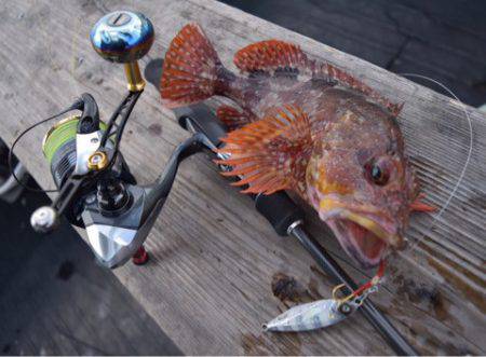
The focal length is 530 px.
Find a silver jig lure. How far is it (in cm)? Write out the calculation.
Pixel: (319, 313)
Endpoints: (265, 330), (377, 289)
Size in pixels = √((377 − 265)² + (330 − 289)²) = 119 px
True size ≈ 7.0 cm
Distance = focal length × true size / size in pixels = 530 × 7.0 / 119 = 31.2 cm
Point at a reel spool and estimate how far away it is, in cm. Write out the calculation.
Pixel: (63, 148)
Endpoints: (54, 182), (71, 115)
Size in pixels = √((71 − 54)² + (182 − 115)²) = 69 px
True size ≈ 4.5 cm
Distance = focal length × true size / size in pixels = 530 × 4.5 / 69 = 34.6 cm
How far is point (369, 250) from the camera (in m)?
0.29
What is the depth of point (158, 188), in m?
0.33
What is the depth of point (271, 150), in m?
0.34
